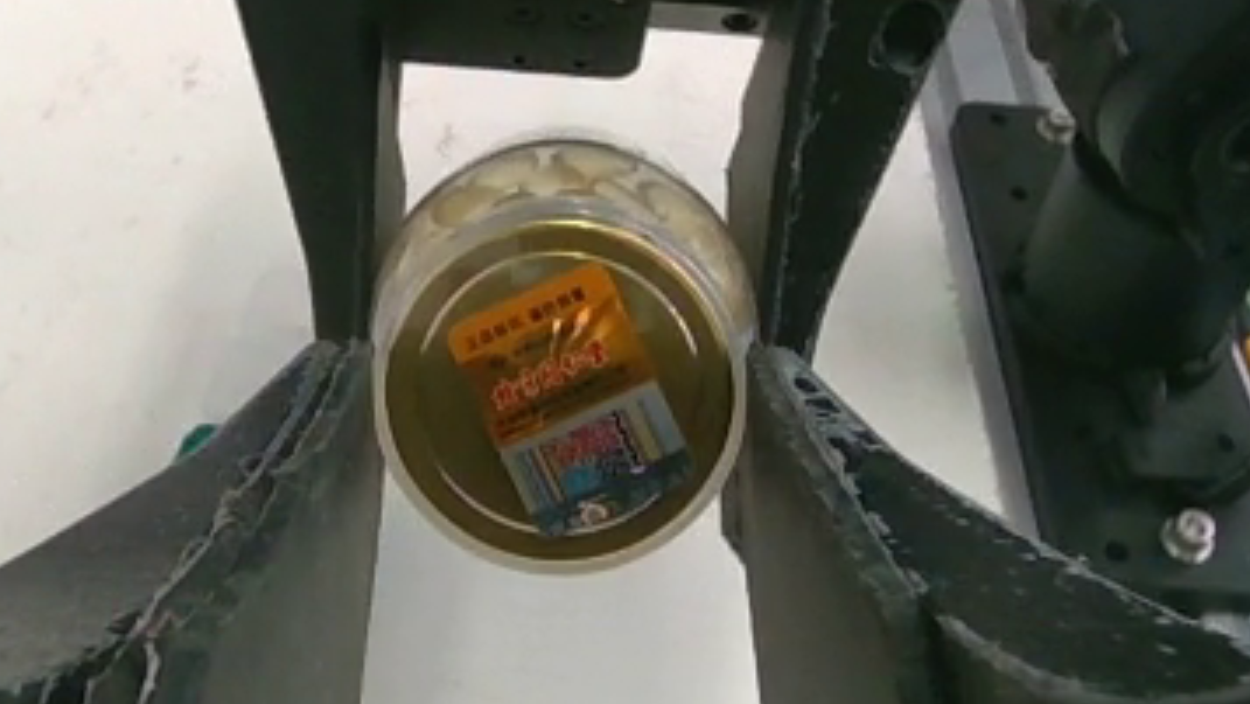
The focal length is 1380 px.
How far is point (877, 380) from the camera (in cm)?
40.2
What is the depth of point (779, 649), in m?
0.123
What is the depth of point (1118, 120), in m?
0.334
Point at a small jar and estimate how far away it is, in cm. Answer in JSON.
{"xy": [565, 295], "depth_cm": 14.4}
